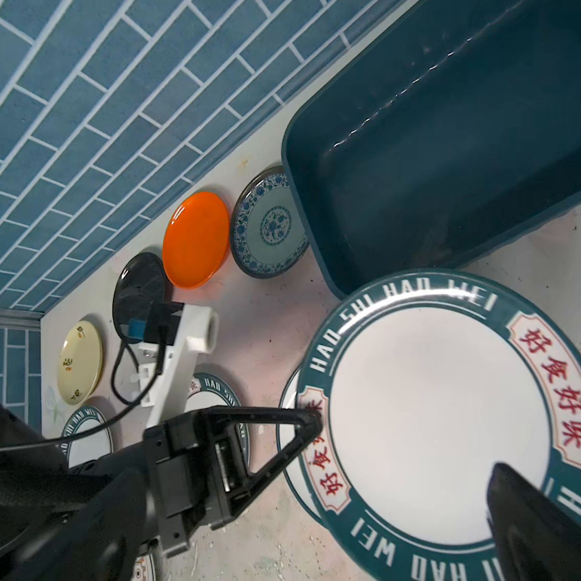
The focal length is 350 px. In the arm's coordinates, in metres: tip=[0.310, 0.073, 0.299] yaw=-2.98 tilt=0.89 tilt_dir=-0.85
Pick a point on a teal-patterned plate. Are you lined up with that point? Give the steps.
Teal-patterned plate: pixel (270, 224)
Going straight down, the gripper lands at: (440, 425)
Gap right in the picture ≈ -0.238 m
Gap up in the picture ≈ 0.228 m
Picture right, in the arm's axes = (cos(yaw), sin(yaw)) = (cos(-2.98), sin(-2.98)) = (-0.987, -0.161)
Picture up, in the arm's axes = (-sin(yaw), cos(yaw)) = (0.161, -0.987)
Move = gap right × picture right + gap up × picture up = -0.238 × (-0.987, -0.161) + 0.228 × (0.161, -0.987) = (0.272, -0.187) m
New position = tip + move = (0.310, 0.073) + (0.272, -0.187) = (0.582, -0.114) m
Length of the move = √(0.272² + (-0.187)²) = 0.330 m
Lined up (within 0.02 m)? 0.330 ≥ 0.02, so no
